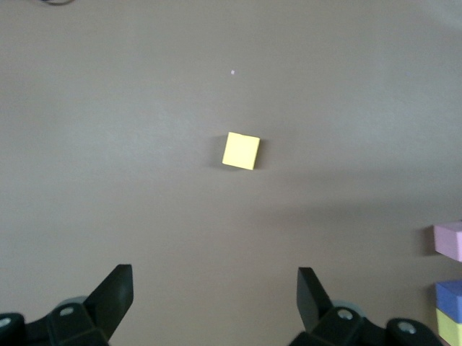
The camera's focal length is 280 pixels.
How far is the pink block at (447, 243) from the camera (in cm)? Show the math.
True span ≈ 6.7 cm
Edge pixels: (447, 223), (447, 256)
Apparent span = 256 − 223 = 33 px
Depth = focal length × true span ÷ apparent span = 280 × 6.7 ÷ 33 = 56.8 cm
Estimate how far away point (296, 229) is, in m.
0.610
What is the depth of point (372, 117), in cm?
58.4
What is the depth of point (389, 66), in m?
0.574
